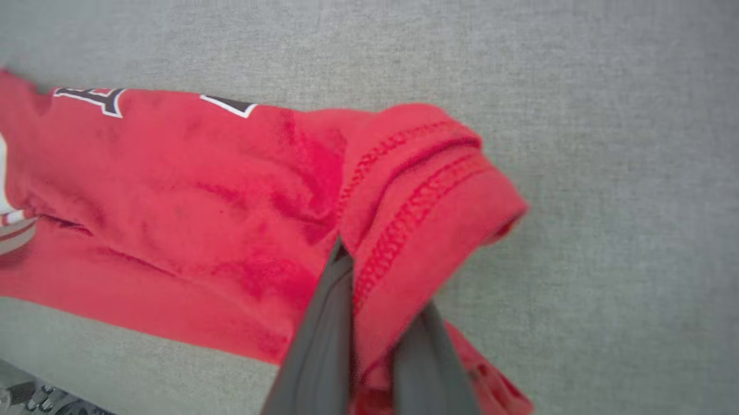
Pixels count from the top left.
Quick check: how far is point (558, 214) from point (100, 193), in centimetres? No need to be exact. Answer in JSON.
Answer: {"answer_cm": 26}
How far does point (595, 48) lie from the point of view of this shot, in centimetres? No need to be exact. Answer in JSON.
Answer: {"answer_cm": 13}
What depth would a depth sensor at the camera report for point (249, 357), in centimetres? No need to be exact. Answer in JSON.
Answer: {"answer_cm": 15}
